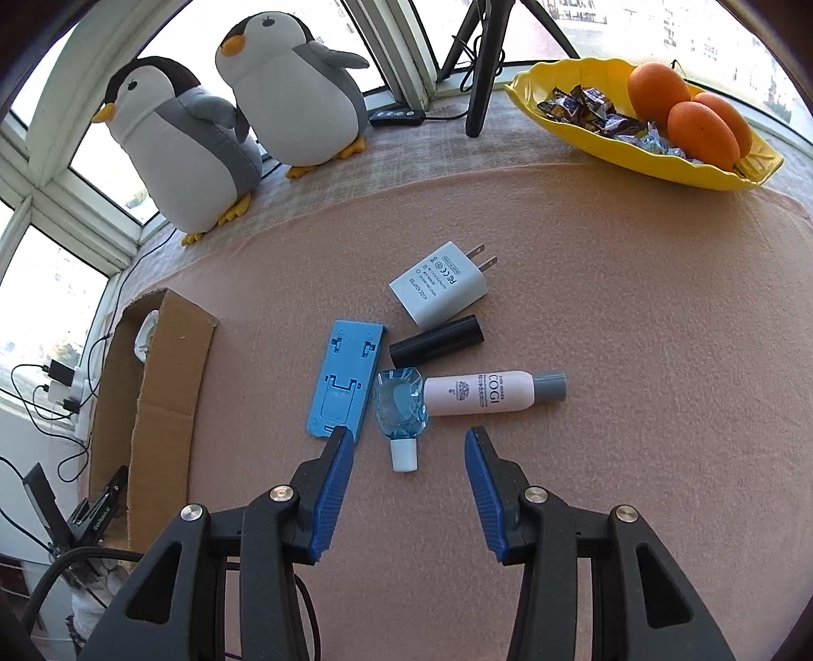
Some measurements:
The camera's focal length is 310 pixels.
Judging by the photo, is the cardboard box at pixel (148, 402) more to the left or more to the right than the small blue bottle at pixel (399, 404)? left
Hey, how would you shift the white charger at pixel (444, 283) so it ends up where the cardboard box at pixel (148, 402) is? Use the camera's left/right, up/down and forward/back. left 22.6 cm; down 7.8 cm; forward 1.3 cm
I'm trying to figure out the layout here. Is the cardboard box at pixel (148, 402) on the left or the right of the black cap at pixel (461, 333) in the photo? left
To get the white charger at pixel (444, 283) to the small blue bottle at pixel (399, 404), which way does it have to go in the frame: down or up? down
